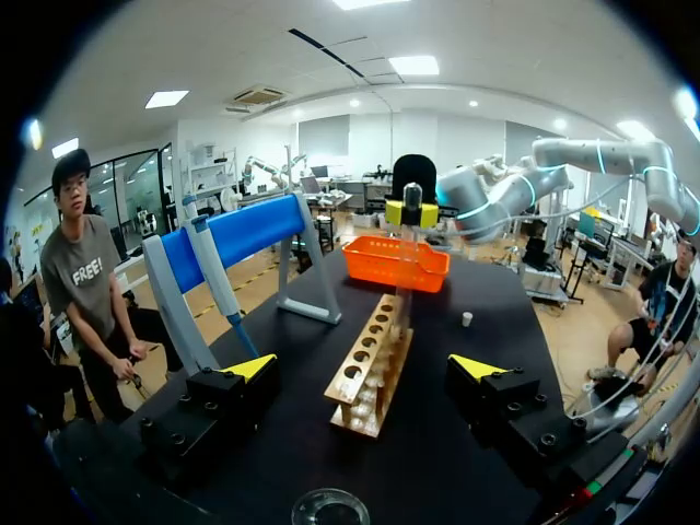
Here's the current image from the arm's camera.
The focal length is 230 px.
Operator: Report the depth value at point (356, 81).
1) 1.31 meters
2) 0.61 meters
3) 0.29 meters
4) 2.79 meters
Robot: 4) 2.79 meters
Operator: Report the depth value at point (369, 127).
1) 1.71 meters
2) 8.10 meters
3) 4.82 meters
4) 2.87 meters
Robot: 3) 4.82 meters
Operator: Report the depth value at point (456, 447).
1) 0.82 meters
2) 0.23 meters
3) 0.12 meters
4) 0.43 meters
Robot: 2) 0.23 meters
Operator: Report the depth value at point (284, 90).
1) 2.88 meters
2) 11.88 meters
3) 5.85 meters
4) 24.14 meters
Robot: 1) 2.88 meters
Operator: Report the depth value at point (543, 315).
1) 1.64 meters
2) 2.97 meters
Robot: 1) 1.64 meters
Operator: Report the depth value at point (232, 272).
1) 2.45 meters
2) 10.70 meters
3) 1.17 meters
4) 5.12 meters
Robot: 1) 2.45 meters
